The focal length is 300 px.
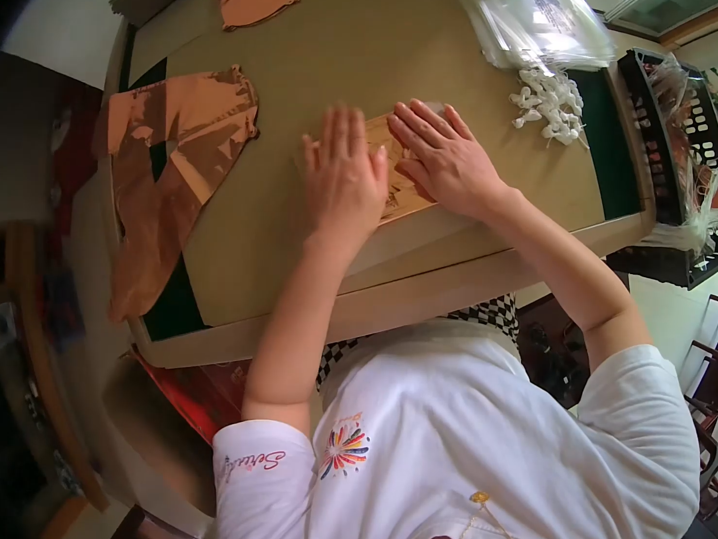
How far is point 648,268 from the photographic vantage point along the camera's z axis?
376mm

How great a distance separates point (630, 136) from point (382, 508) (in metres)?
0.60

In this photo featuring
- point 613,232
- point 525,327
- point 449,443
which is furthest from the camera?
point 525,327

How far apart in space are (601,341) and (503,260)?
16.0 cm

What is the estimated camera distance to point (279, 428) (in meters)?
0.26

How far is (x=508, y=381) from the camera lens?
259 mm

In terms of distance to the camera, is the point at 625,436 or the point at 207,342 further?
the point at 207,342

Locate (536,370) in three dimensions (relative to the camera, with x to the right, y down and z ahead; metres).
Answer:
(0.508, 0.301, 0.725)

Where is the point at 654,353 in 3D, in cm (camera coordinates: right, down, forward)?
(26.1, 7.9, 16.0)

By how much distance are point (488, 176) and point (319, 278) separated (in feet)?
0.68

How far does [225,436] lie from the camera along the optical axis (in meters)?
0.25

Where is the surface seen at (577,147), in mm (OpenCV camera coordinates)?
(301, -176, 312)

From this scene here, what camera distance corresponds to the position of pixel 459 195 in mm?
302

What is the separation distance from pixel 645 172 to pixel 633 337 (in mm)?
326

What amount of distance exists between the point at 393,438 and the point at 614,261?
608 millimetres

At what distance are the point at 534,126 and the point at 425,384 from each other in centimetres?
35.5

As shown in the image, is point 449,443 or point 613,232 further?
point 613,232

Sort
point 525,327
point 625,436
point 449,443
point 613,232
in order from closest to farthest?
point 625,436
point 449,443
point 613,232
point 525,327

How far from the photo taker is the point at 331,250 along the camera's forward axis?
289 mm

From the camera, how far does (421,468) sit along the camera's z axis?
0.689 feet

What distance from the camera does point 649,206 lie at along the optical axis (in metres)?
0.31

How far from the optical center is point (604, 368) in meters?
0.19

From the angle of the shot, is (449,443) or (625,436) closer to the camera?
(625,436)
